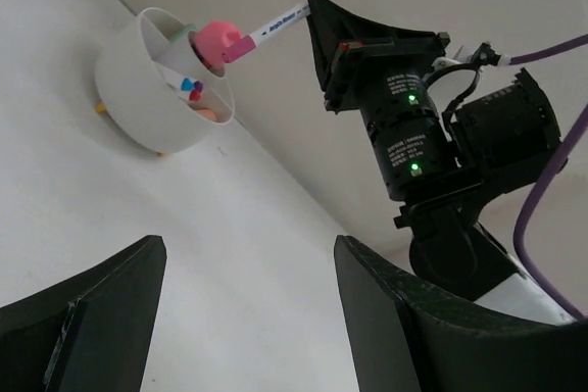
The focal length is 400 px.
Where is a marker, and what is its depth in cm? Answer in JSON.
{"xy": [300, 10], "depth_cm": 36.9}
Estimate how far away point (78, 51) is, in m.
0.44
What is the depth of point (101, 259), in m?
0.35
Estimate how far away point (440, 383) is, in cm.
6.2
